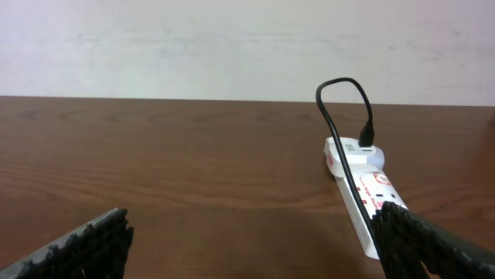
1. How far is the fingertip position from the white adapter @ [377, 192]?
268 mm.
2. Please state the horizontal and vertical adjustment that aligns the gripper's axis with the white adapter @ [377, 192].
160 mm right; 116 mm down.
